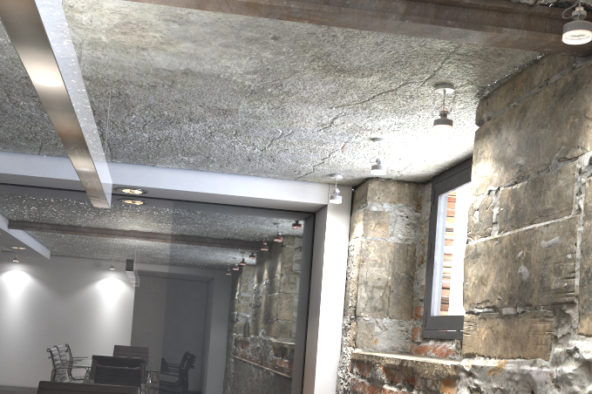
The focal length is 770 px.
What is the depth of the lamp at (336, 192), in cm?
480.8
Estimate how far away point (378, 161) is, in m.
3.857
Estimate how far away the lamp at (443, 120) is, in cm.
302.9
